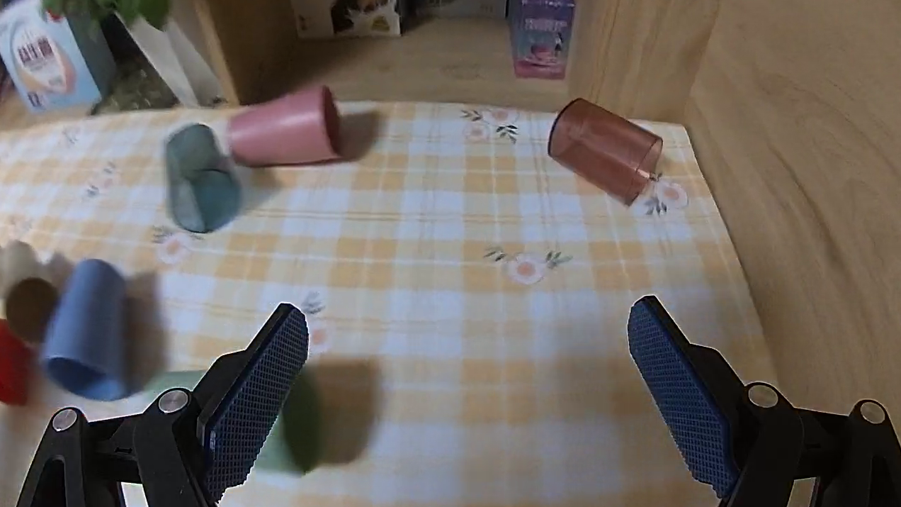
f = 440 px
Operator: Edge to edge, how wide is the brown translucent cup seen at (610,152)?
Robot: 68 millimeters
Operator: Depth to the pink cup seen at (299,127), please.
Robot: 376 millimeters
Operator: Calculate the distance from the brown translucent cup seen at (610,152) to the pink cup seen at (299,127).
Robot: 282 millimeters
